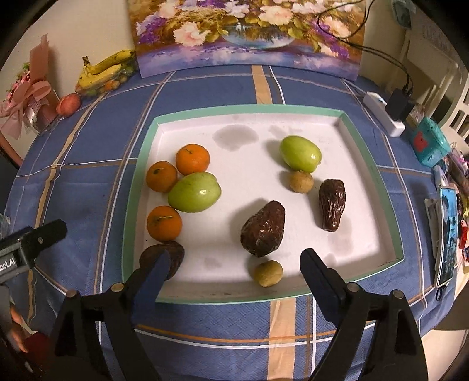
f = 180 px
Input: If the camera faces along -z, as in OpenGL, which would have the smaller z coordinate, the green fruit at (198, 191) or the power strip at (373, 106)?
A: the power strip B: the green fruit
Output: A
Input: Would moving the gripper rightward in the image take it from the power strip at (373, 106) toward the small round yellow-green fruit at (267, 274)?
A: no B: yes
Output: A
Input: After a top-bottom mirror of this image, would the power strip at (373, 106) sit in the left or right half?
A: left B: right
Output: B
